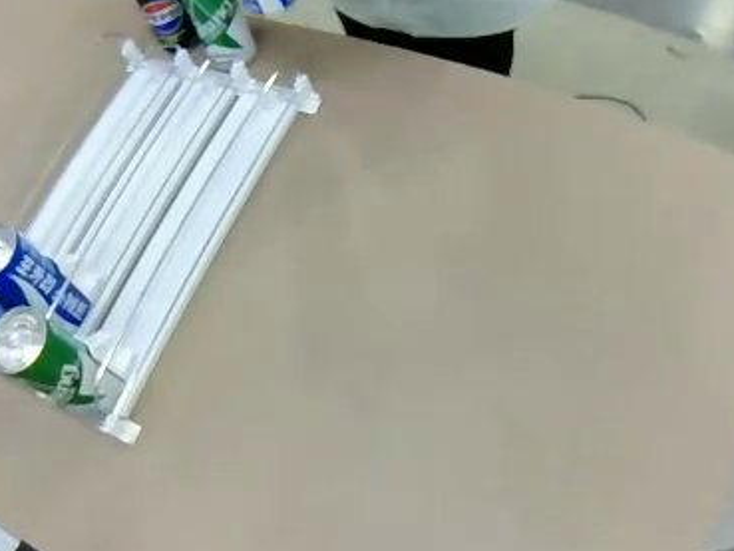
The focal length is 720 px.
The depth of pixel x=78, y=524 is 56.9 centimeters.
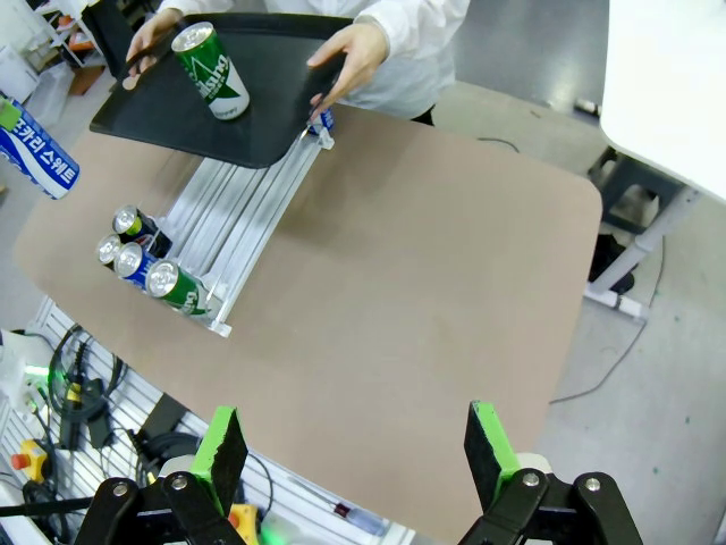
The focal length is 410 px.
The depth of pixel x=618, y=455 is 120.6 centimeters.
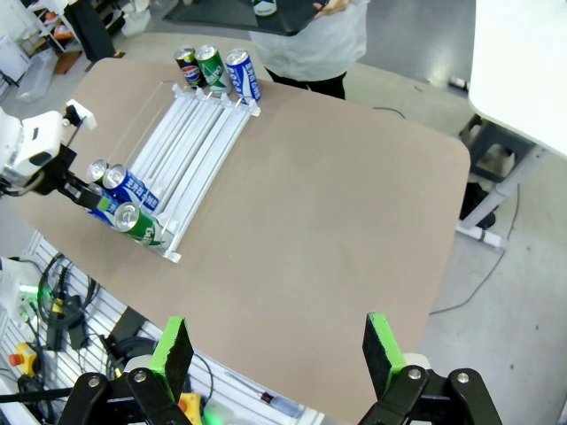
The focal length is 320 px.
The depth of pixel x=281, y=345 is 52.5 centimeters.
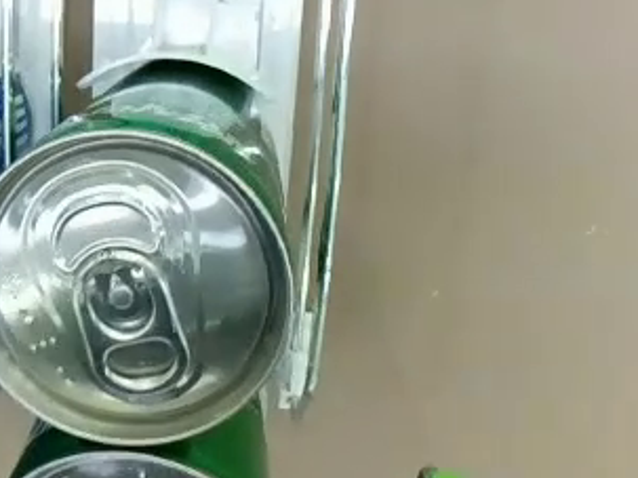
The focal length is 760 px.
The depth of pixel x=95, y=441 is 12.1 centimeters.
